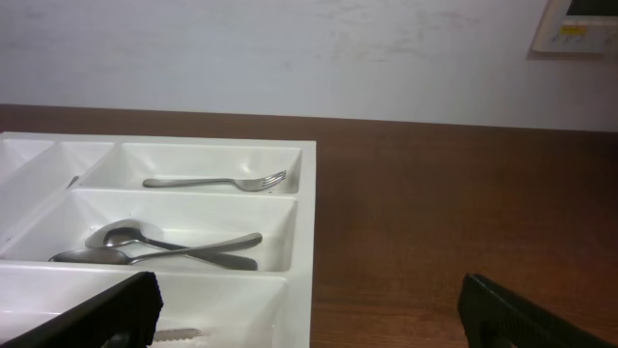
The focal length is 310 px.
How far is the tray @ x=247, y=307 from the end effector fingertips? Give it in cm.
approximately 17.9 centimeters

